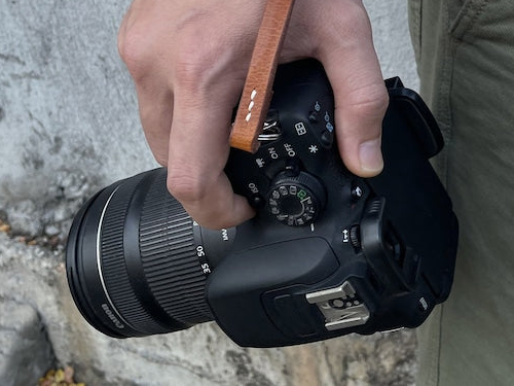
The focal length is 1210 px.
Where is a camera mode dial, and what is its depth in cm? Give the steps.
Position in the image: (296, 198)
Edges: (267, 203), (325, 194)
Size in the image = √((325 - 267)² + (203 - 194)²) = 59 px
Actual size ≈ 2.4 cm
Depth = focal length · actual size / size in the image = 1210 · 2.4 / 59 = 49.2 cm
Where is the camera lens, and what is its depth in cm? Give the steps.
Position in the image: (140, 259)
Edges: (115, 183), (164, 331)
Size in the image = √((164 - 115)² + (331 - 183)²) = 156 px
Actual size ≈ 7.5 cm
Depth = focal length · actual size / size in the image = 1210 · 7.5 / 156 = 58.2 cm
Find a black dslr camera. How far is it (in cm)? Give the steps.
Position in the image: (288, 242)
Edges: (69, 285), (445, 196)
Size in the image = √((445 - 69)² + (285 - 196)²) = 386 px
Actual size ≈ 16.9 cm
Depth = focal length · actual size / size in the image = 1210 · 16.9 / 386 = 53.0 cm
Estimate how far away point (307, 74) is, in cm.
48.9
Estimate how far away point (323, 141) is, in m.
0.490
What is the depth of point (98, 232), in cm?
59.0
